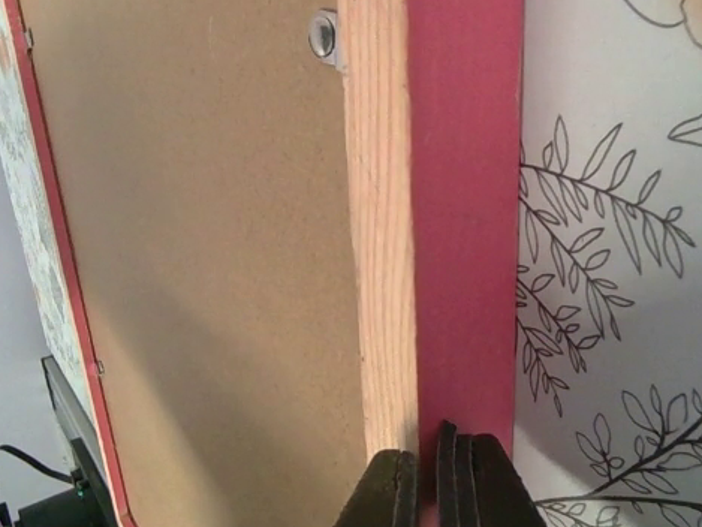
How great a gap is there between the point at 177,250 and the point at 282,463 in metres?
0.076

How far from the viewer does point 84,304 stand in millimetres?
367

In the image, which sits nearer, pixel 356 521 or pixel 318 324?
pixel 356 521

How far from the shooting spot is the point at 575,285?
8.4 centimetres

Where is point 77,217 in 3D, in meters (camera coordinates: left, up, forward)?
(0.135, 0.023, 0.333)

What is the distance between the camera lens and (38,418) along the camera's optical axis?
886 millimetres

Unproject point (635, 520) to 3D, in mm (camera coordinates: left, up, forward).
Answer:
(-39, -35, 85)

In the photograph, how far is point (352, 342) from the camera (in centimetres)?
12.6

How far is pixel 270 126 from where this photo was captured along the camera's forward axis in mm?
136

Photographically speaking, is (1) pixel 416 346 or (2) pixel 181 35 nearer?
(1) pixel 416 346

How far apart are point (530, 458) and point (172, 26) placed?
13.7cm

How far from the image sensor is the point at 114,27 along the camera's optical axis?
0.688 feet

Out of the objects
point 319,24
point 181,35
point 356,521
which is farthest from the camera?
point 181,35

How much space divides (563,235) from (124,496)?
0.395 metres

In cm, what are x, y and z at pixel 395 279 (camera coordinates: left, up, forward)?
(-0.6, -0.2, 8.7)

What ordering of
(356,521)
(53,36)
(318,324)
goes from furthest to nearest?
1. (53,36)
2. (318,324)
3. (356,521)

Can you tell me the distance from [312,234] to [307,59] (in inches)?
1.33

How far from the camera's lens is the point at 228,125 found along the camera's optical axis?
0.504 feet

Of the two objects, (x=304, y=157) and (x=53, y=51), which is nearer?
(x=304, y=157)

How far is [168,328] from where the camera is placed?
239 millimetres

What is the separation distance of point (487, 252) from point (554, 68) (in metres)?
0.026

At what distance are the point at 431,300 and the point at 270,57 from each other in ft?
0.226

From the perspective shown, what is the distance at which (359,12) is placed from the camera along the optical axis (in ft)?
0.266
